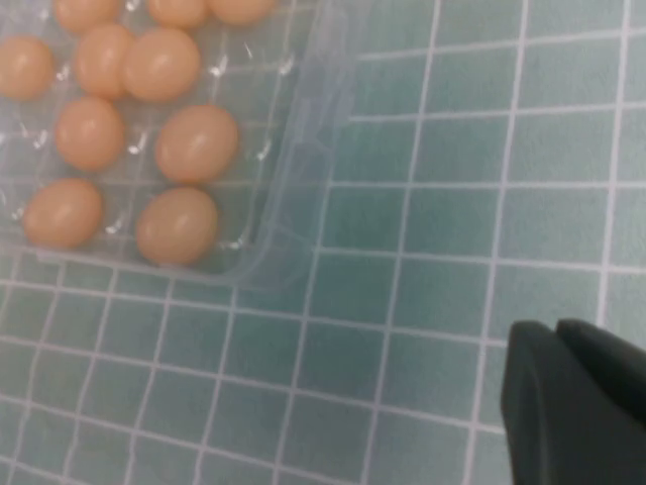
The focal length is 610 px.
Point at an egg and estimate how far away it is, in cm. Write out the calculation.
Location: (178, 224)
Endpoints: (136, 226), (217, 226)
Size in the image = 217 - 136 = 81 px
True size: about 4.7 cm
Distance from the camera = focal length * true size / size in the image = 610 * 4.7 / 81 = 35.4 cm
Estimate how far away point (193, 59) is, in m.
0.389
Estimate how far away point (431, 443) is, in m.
0.290
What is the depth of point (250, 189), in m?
0.368
